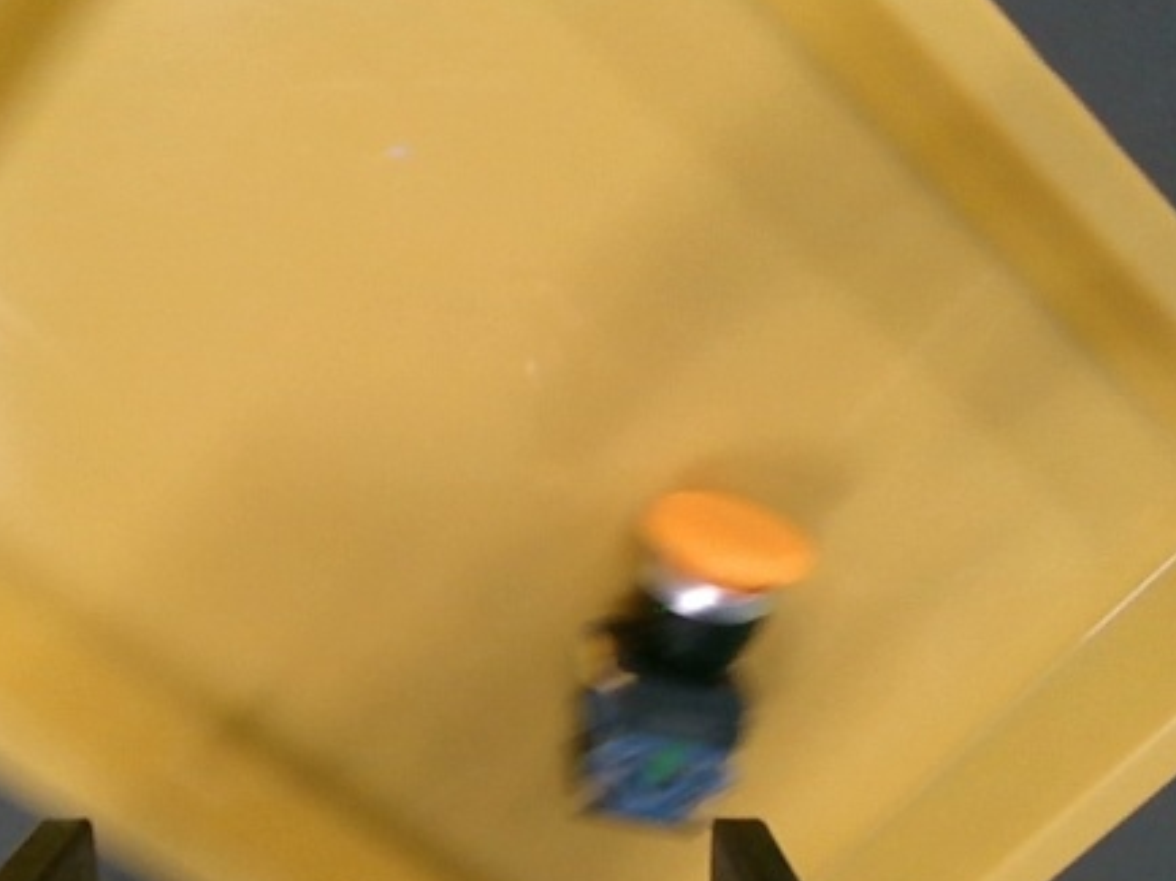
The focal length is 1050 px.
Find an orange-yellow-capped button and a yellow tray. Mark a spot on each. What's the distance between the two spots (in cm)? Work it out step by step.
Orange-yellow-capped button: pixel (719, 538), depth: about 23.7 cm
Yellow tray: pixel (177, 367), depth: about 24.5 cm
Offset in the image plane: about 13.1 cm
Depth offset = 24.5 - 23.7 = 0.8 cm
Distance = sqrt(offset in the image plane^2 + depth offset^2) = sqrt(13.1^2 + 0.8^2) = 13.1 cm
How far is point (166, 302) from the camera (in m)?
0.24
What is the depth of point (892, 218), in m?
0.24
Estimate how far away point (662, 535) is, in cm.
24.4
